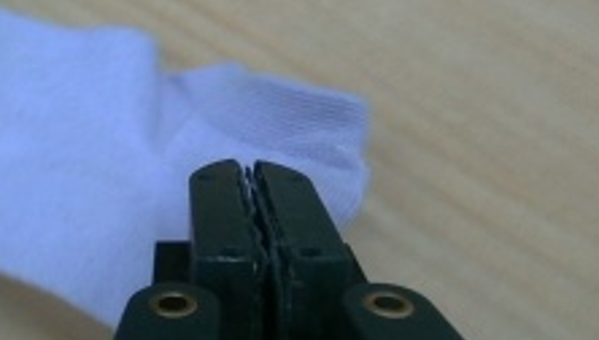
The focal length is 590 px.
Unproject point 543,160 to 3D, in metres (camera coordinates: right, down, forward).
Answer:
(0.063, -0.002, 0.168)

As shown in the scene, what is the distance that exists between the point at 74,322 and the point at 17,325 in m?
0.014

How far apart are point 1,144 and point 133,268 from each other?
0.140 ft

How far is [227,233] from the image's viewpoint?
0.270ft

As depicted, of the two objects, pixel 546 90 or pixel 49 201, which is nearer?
pixel 49 201

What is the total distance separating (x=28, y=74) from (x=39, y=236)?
55mm

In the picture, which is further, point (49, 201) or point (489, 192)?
point (489, 192)

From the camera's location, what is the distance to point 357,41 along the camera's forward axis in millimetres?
185

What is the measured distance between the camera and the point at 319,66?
0.588 ft

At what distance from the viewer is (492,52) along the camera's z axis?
187mm

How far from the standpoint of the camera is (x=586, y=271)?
15.2cm

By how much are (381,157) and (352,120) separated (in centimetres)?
2.4

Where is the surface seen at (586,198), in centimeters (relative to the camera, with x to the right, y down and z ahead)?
(7.1, 0.7, 16.3)

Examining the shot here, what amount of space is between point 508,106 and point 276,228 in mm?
112

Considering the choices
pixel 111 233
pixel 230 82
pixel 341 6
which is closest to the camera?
pixel 111 233

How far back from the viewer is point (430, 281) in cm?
14.7

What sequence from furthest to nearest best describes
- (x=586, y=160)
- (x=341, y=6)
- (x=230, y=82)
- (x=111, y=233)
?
(x=341, y=6), (x=586, y=160), (x=230, y=82), (x=111, y=233)

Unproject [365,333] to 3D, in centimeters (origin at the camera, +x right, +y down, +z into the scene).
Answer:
(0.7, 1.8, 6.8)

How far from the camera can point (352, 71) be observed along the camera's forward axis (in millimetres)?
179

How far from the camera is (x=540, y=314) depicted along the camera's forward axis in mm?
145

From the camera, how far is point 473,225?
0.510 ft

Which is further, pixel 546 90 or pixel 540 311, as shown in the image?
pixel 546 90

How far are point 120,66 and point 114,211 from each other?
4.8 centimetres
